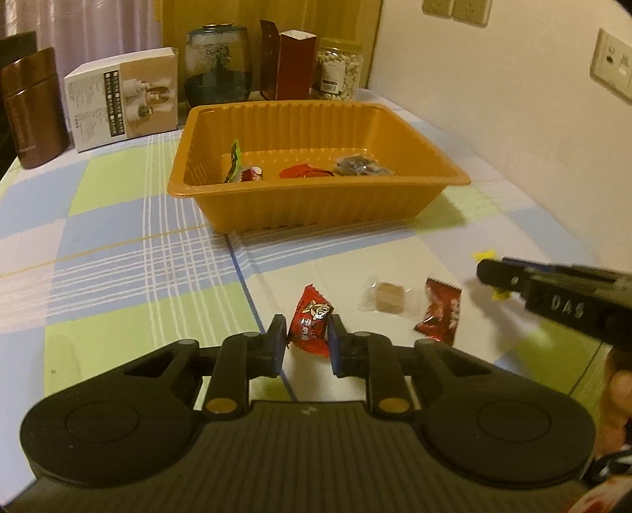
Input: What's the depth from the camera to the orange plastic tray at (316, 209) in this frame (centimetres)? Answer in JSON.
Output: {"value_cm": 25.6}
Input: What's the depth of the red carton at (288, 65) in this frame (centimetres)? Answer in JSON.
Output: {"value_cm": 45.8}
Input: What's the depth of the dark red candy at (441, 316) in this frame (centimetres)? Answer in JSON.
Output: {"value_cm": 20.3}
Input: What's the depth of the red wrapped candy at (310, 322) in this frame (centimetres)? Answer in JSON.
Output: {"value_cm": 15.0}
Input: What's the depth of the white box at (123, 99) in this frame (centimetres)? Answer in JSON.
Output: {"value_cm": 34.6}
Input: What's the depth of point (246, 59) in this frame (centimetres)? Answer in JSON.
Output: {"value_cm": 44.4}
